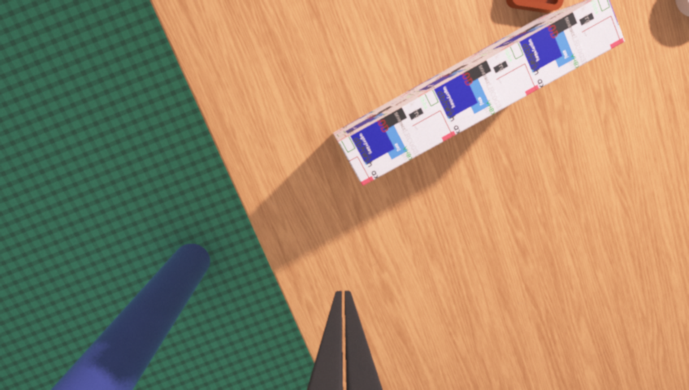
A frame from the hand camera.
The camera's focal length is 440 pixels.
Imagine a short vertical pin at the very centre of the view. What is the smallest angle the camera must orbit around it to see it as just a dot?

13 deg

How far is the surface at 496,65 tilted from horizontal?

0 deg

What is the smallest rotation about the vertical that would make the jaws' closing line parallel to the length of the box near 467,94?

28 deg

